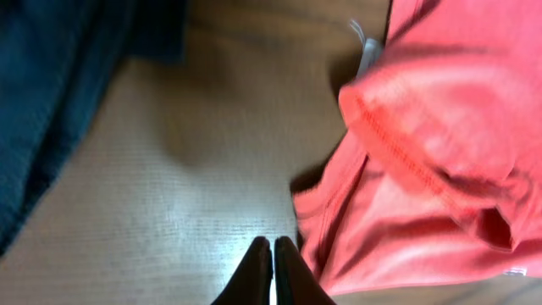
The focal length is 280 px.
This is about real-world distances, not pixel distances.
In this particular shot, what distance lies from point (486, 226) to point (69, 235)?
28.7 centimetres

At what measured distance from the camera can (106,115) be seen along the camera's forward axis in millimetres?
146

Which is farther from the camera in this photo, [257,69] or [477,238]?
[477,238]

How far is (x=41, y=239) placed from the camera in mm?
151

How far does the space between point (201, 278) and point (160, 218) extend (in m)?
0.048

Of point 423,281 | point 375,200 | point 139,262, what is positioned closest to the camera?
point 139,262

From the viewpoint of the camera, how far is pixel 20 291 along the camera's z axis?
0.154 metres

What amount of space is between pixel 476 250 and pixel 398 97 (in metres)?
0.145

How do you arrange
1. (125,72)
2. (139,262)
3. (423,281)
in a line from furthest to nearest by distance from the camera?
(423,281)
(139,262)
(125,72)

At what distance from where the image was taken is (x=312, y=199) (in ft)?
0.589

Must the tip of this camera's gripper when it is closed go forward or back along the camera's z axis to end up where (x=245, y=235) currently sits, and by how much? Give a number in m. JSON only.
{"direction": "forward", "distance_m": 0.081}

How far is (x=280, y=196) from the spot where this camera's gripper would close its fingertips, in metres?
0.081

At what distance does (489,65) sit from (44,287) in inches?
12.31

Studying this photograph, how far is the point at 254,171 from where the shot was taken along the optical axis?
0.555 ft

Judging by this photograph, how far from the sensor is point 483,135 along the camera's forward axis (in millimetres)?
198

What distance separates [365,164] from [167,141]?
0.410ft

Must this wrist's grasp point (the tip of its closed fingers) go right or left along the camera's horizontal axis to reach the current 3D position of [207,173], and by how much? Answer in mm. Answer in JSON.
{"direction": "left", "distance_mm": 38}

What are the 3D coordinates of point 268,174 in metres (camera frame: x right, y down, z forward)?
(-0.003, 0.014, 0.172)

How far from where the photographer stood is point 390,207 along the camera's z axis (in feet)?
0.627

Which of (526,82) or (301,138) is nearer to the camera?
(301,138)

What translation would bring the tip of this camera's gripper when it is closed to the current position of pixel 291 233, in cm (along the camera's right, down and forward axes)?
(1.3, 2.0, 8.8)

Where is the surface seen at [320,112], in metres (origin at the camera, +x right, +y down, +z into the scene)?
(0.029, -0.025, 0.171)

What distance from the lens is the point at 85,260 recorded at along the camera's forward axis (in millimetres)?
158

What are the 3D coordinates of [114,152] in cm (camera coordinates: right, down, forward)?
(-8.7, 0.0, 15.0)

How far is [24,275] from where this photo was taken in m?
0.152

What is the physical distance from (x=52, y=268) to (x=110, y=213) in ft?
0.146

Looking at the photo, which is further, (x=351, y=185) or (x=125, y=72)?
(x=351, y=185)
